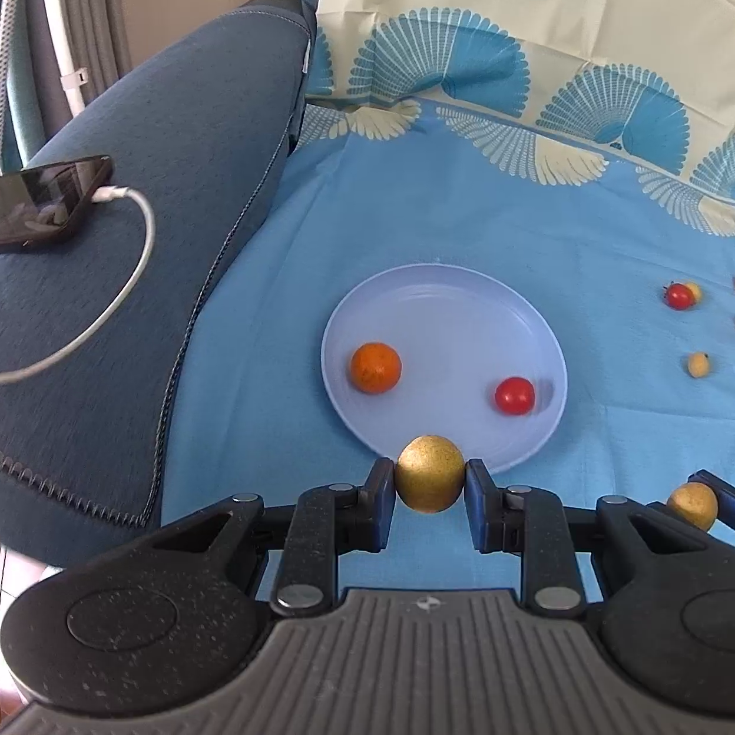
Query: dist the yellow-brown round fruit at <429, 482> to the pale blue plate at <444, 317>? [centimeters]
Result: 24.9 centimeters
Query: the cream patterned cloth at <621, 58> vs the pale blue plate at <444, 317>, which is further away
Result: the cream patterned cloth
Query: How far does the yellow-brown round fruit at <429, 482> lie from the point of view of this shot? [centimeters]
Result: 12.9 centimeters
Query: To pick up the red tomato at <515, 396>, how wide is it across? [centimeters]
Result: 3.3 centimeters
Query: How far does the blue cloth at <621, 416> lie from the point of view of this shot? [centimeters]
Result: 35.4 centimeters
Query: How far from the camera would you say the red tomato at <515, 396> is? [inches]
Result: 12.7 inches
